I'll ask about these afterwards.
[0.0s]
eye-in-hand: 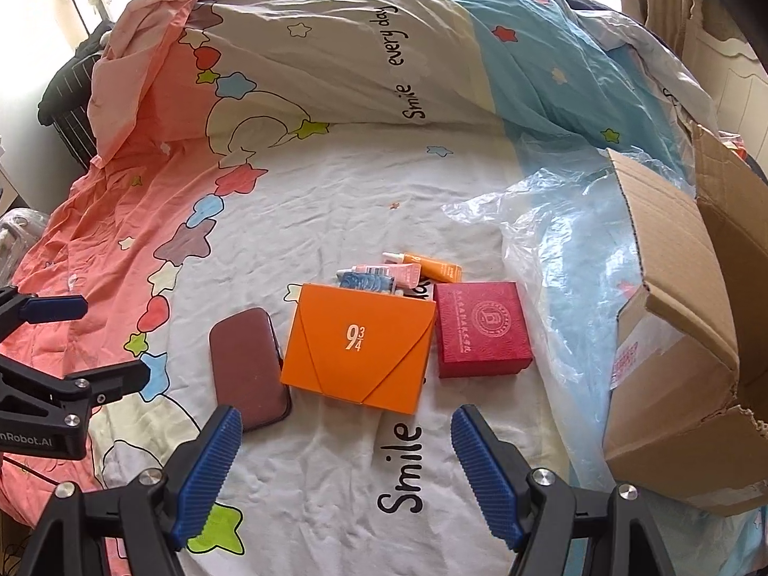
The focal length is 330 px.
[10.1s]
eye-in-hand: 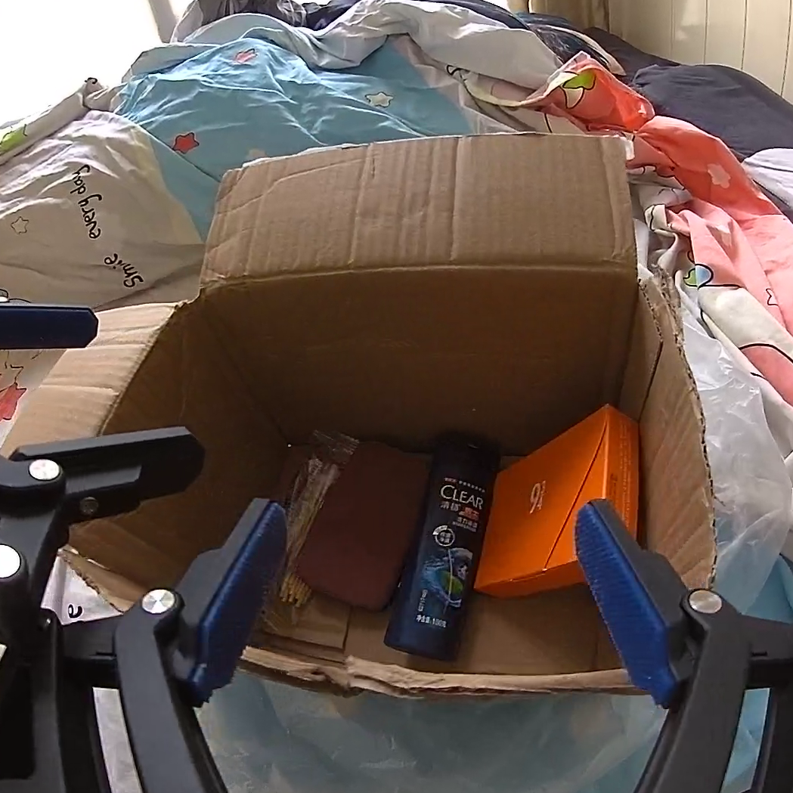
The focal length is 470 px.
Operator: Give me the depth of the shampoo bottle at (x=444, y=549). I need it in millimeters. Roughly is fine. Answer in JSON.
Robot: {"result_mm": 249}
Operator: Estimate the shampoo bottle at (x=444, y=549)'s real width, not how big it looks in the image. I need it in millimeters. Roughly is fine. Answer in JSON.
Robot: {"result_mm": 36}
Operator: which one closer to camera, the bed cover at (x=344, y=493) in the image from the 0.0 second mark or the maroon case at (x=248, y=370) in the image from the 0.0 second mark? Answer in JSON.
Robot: {"result": "bed cover"}
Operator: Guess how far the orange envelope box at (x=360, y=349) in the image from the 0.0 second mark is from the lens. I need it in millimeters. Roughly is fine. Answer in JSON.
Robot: {"result_mm": 218}
